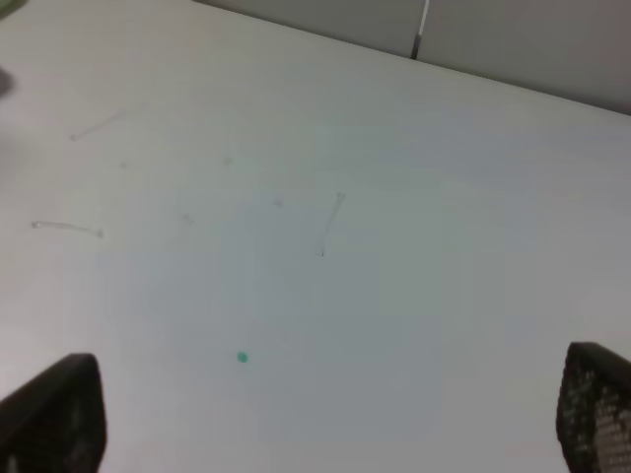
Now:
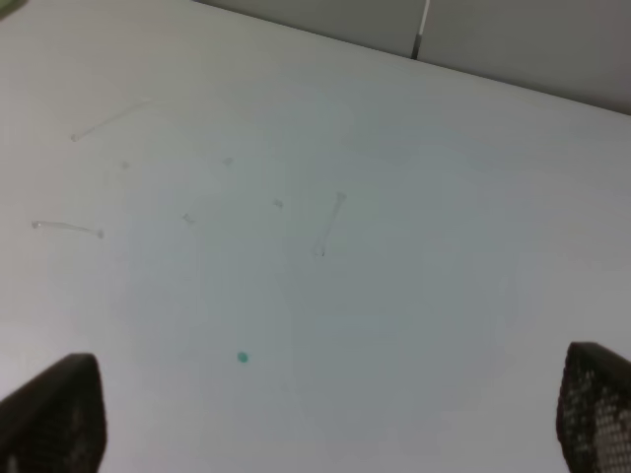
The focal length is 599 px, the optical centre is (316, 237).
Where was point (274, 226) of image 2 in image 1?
[273, 226]
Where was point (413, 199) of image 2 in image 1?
[413, 199]
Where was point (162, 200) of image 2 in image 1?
[160, 200]
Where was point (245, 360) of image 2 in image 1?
[243, 360]
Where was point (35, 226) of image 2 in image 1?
[34, 226]
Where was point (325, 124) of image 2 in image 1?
[325, 124]
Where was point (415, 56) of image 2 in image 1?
[415, 56]
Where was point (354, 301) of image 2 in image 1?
[353, 301]
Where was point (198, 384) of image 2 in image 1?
[197, 384]
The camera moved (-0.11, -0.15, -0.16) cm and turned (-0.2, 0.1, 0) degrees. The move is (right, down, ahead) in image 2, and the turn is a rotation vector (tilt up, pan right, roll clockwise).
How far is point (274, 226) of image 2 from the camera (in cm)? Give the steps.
Match in image 1: (273, 226)
Lens distortion: small
Without the rotation = (273, 226) rotated by (0.2, -0.1, 0) degrees = (272, 224)
Parallax in x = 272 - 274 = -2 px, too small to triangulate
Depth ≈ 47.9 cm
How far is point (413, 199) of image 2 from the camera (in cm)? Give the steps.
Match in image 1: (413, 199)
Lens distortion: small
Without the rotation = (413, 199) rotated by (0.2, -0.1, 0) degrees = (412, 197)
Parallax in y = 197 - 199 = -2 px, too small to triangulate
Depth ≈ 51.3 cm
